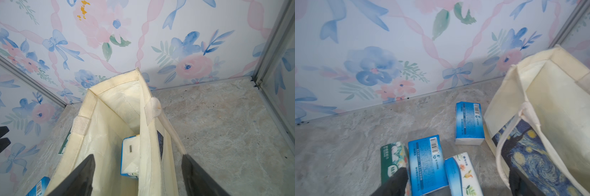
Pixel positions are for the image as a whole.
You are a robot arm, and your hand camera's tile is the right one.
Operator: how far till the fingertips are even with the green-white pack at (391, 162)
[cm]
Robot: 14.0cm from the fingertips.
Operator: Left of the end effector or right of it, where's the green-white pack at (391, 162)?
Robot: I'm going with left.
